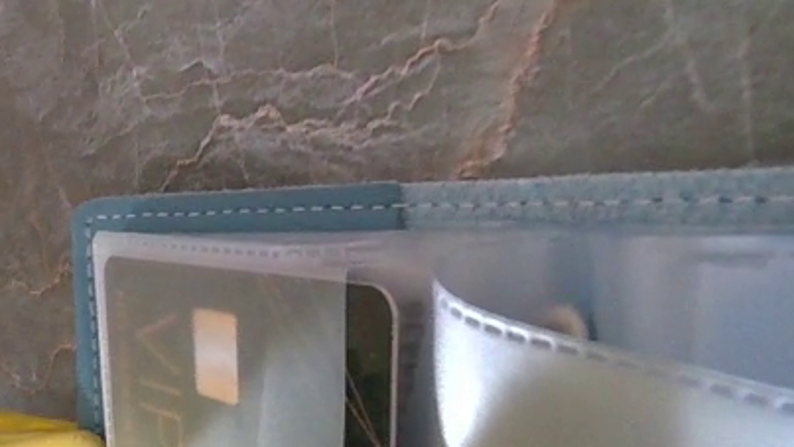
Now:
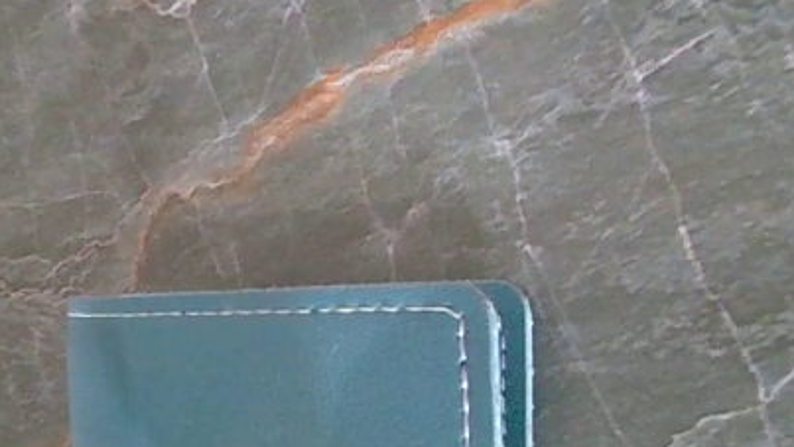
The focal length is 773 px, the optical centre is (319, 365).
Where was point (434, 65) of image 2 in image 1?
out of view
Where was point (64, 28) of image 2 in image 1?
out of view
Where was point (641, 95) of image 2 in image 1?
out of view
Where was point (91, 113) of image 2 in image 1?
out of view
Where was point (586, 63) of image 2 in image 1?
out of view
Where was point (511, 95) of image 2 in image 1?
out of view
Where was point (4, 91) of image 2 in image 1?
out of view
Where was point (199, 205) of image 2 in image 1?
out of view
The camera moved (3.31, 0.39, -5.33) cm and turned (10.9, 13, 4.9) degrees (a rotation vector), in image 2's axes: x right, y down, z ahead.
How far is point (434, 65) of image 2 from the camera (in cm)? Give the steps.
Same point in image 1: out of view, so can't triangulate
Estimated depth ≈ 11.1 cm
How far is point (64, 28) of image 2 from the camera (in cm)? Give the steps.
Same point in image 1: out of view, so can't triangulate
Estimated depth ≈ 14.6 cm
